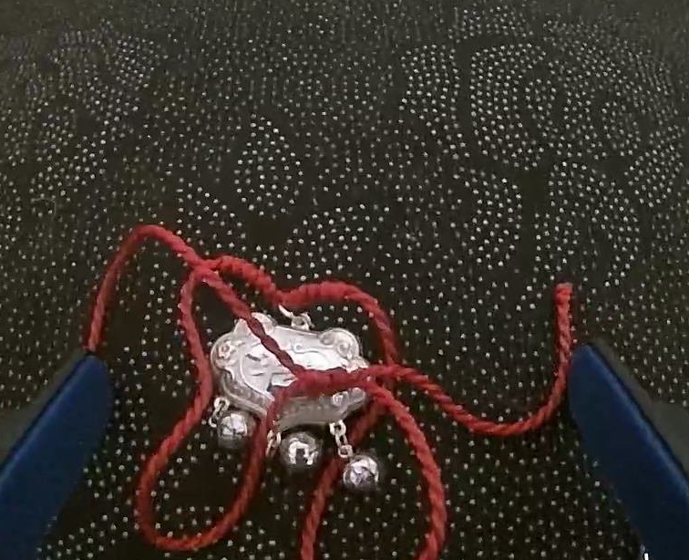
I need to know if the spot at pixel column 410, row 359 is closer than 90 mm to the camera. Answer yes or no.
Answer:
No
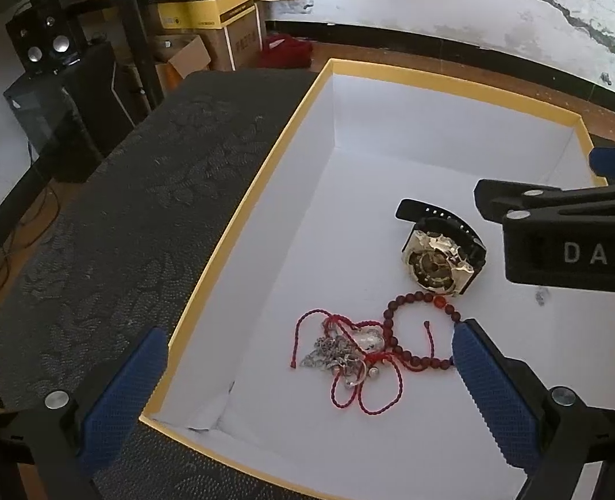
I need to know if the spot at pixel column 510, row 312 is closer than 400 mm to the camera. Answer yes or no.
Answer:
Yes
